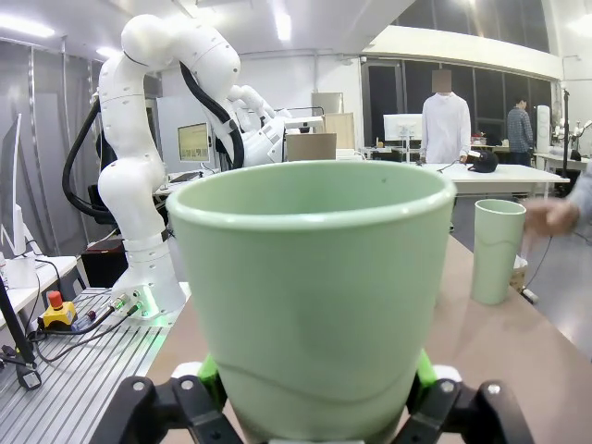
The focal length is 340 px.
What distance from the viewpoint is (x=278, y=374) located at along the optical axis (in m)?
0.07

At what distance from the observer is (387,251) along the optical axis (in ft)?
0.20

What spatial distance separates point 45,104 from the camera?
2877 mm

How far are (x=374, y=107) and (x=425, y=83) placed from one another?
109.1cm

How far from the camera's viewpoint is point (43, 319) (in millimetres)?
695

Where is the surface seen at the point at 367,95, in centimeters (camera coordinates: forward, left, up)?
(519.9, -121.2, 233.5)

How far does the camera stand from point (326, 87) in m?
5.12

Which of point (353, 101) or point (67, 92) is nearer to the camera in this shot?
point (67, 92)

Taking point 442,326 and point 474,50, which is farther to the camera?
point 474,50

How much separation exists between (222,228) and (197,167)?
3388mm

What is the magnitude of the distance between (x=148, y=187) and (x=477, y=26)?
6.49m

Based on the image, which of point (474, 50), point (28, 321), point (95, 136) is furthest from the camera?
point (474, 50)

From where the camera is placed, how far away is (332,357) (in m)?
0.07

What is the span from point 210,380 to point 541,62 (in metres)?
7.60

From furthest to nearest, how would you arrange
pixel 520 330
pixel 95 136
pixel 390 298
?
pixel 95 136 → pixel 520 330 → pixel 390 298

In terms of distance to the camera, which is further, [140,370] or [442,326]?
[140,370]

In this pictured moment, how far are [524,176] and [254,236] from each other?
217.0cm

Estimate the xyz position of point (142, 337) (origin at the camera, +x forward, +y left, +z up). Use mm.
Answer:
(703, 363, -245)

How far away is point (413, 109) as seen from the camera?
17.362 ft

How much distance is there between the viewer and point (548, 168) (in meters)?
3.29

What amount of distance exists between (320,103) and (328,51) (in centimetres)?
99.2

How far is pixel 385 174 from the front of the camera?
4.36 inches

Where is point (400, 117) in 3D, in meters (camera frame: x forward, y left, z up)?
(4.636, -1.585, 1.748)
